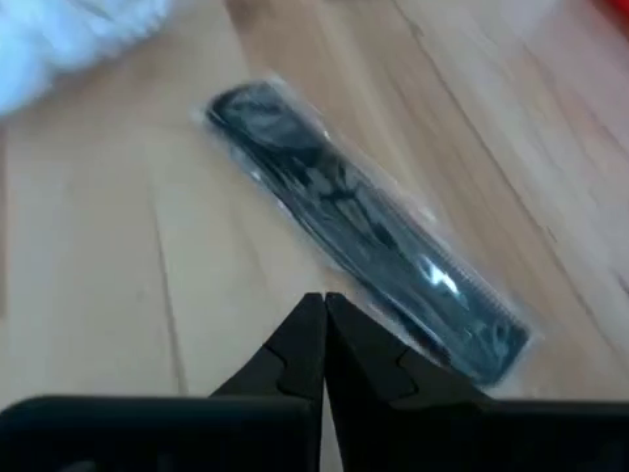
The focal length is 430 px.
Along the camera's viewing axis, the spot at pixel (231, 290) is twelve centimetres out.
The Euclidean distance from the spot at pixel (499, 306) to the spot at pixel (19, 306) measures fourteen centimetres.
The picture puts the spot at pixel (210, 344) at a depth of eleven centimetres.
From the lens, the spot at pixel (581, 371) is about thirteen centimetres away.
